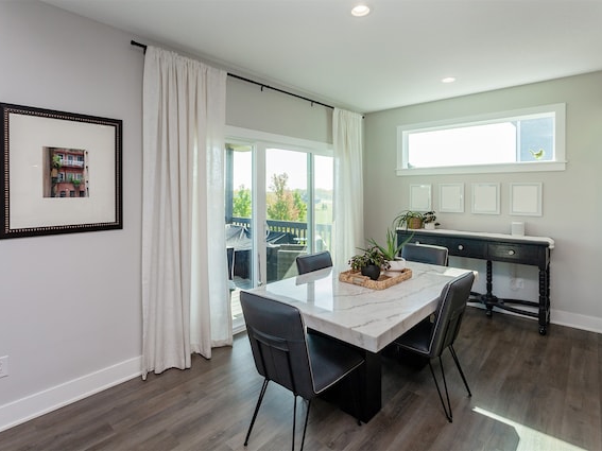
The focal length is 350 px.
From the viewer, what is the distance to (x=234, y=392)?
2.51 metres

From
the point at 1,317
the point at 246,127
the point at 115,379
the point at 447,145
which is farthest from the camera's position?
the point at 447,145

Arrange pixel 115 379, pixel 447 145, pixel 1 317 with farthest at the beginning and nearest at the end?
pixel 447 145 > pixel 115 379 > pixel 1 317

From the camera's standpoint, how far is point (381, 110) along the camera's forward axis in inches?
198

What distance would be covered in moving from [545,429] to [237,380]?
2.02 m

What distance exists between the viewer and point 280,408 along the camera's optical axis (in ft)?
7.60

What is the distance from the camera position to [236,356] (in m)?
3.07

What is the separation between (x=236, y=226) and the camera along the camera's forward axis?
3640 millimetres

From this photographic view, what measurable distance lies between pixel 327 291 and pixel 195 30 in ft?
6.97

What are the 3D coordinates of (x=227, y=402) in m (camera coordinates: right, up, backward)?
(-0.50, -1.21, -2.38)

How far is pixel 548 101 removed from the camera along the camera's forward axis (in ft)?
12.1

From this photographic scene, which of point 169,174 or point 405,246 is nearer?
point 169,174

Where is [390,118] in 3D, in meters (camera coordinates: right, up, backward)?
(1.26, 1.51, -4.94)

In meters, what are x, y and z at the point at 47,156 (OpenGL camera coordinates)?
(-1.63, 0.44, -2.25)

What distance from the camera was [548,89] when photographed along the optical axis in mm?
3697

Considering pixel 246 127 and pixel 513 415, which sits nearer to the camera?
pixel 513 415

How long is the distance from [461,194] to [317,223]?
1.82m

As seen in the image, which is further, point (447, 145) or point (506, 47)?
point (447, 145)

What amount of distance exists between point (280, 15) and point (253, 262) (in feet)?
7.73

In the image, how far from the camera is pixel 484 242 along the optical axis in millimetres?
3749

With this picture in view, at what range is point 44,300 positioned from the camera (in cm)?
228

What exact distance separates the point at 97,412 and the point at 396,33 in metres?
3.35

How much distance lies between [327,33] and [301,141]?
64.8 inches
